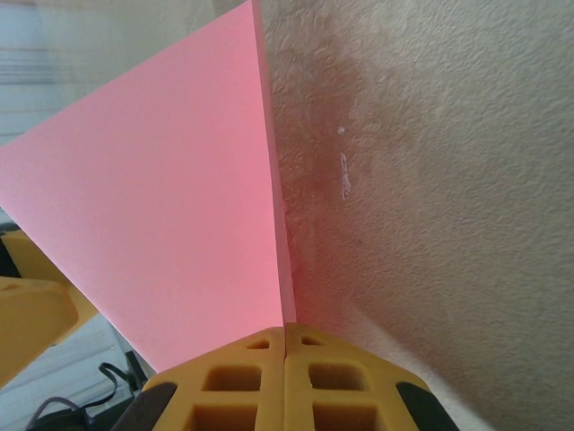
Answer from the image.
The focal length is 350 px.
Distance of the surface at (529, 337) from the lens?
approximately 0.066 metres
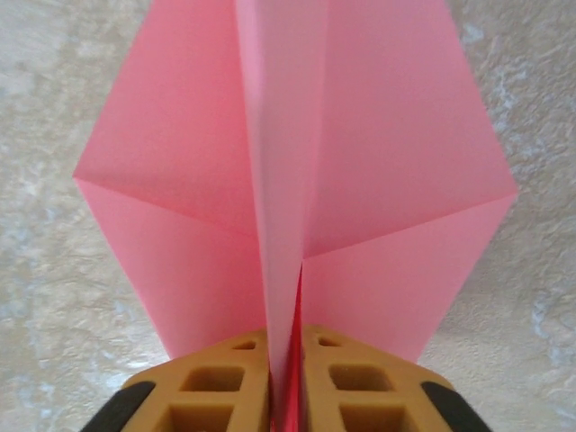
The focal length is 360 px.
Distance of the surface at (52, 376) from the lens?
approximately 0.130 metres
